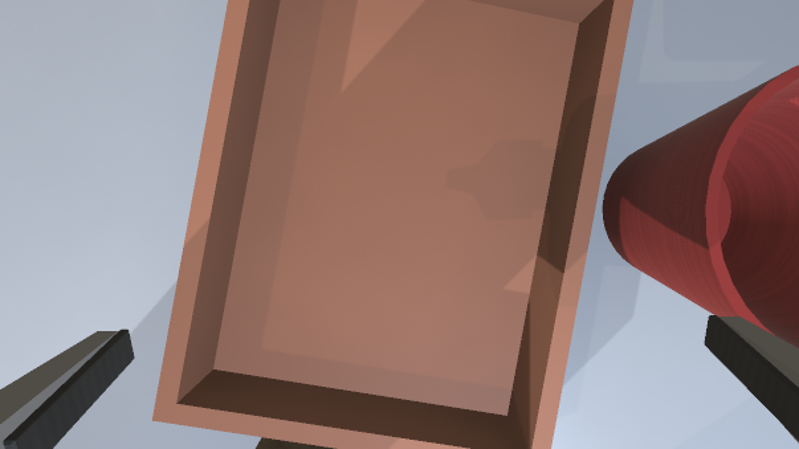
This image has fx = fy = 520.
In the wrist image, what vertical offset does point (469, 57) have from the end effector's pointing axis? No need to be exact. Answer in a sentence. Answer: The vertical component of point (469, 57)'s offset from the gripper axis, in the wrist image, is 4 cm up.
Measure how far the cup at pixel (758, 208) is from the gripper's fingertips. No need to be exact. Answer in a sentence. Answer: The cup at pixel (758, 208) is located 17 cm from the end effector's fingertips.
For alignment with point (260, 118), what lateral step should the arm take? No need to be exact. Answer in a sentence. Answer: In the left-right direction, point (260, 118) is displaced from the claw by 6 cm to the left.
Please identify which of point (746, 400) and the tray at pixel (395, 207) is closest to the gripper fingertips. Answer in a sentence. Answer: Considering point (746, 400) and the tray at pixel (395, 207), the one nearest the gripper tips turns out to be the tray at pixel (395, 207).
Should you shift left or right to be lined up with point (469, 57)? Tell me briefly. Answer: Point (469, 57) lies to the gripper's right.
